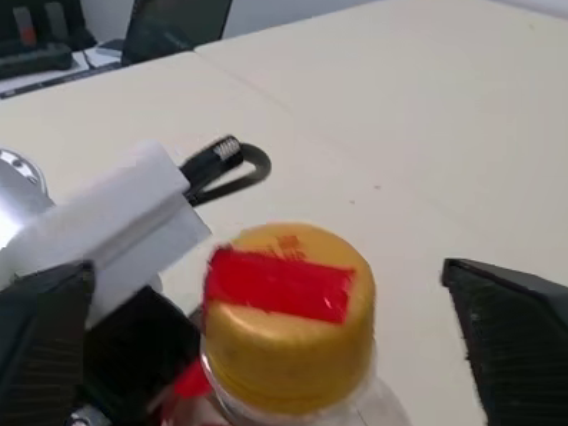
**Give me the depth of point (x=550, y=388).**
7.8 cm.

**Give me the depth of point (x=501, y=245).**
35.8 cm.

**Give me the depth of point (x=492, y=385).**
9.1 cm.

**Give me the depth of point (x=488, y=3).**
74.1 cm.

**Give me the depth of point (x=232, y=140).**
16.8 cm.

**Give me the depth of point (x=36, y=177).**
21.4 cm.

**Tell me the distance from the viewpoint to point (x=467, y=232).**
36.9 cm.

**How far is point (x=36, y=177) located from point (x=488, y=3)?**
67.8 cm.

